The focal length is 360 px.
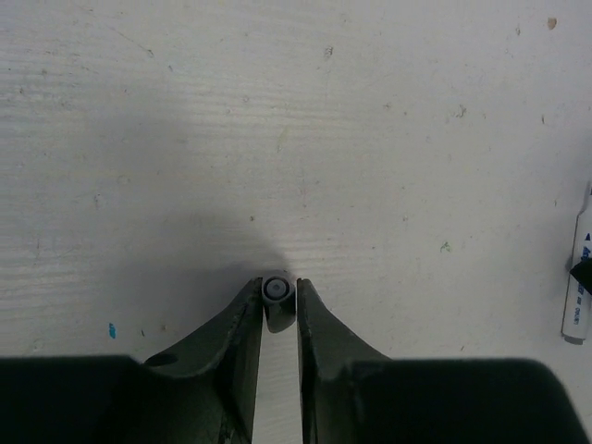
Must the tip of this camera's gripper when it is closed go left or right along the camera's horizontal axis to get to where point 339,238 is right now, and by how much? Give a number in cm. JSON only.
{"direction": "right", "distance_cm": 2.5}

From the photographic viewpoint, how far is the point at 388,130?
15.9 cm

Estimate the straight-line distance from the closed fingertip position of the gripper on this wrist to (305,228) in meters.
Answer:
0.03

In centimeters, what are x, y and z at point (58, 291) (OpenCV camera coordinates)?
(-8.4, 2.3, 12.3)

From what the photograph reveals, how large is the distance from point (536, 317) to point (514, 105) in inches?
5.53

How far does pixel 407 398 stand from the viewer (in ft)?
0.10

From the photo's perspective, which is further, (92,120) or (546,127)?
(546,127)

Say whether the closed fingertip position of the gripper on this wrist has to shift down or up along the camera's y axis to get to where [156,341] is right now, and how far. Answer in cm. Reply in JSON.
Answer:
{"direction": "down", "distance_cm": 2.1}

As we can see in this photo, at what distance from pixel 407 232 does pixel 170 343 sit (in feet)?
0.39

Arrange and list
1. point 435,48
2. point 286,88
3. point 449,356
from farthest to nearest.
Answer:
point 449,356 → point 435,48 → point 286,88

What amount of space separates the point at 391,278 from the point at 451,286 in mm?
42

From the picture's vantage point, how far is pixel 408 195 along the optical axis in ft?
0.56

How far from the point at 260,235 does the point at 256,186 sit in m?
0.02

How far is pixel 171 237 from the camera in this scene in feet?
0.44

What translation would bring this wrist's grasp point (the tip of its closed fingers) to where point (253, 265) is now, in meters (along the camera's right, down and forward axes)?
(-0.012, -0.007, 0.001)

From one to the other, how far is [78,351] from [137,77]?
10.0 centimetres

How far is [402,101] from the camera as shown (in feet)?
0.52

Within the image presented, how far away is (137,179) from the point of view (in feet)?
0.41

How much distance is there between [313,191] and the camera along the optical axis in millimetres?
152

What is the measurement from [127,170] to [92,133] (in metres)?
0.01

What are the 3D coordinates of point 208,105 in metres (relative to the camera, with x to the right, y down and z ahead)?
(-0.033, -0.043, 0.129)

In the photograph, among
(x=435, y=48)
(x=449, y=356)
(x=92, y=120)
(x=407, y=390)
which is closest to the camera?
(x=407, y=390)

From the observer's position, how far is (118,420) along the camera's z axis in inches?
1.25

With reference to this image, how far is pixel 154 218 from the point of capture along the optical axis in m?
0.13

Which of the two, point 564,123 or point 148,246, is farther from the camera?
point 564,123

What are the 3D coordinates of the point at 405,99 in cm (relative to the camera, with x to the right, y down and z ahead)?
(4.6, -5.6, 15.9)

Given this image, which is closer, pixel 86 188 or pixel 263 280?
pixel 86 188
